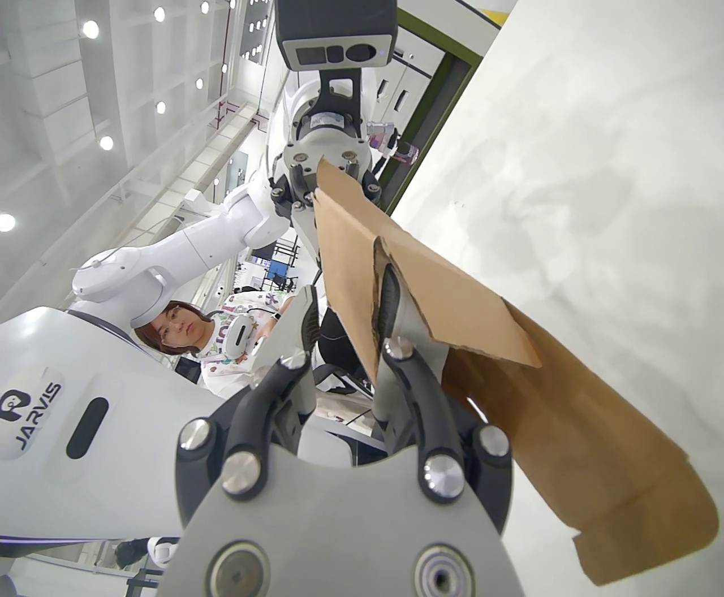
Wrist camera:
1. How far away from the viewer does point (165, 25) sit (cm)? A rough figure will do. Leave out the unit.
346
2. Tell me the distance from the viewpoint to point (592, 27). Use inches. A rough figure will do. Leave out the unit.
9
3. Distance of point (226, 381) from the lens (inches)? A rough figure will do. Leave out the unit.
37
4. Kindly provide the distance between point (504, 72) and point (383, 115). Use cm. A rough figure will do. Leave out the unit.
110
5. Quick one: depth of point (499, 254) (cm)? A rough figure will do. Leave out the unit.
30
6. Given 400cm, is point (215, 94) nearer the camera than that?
Nope
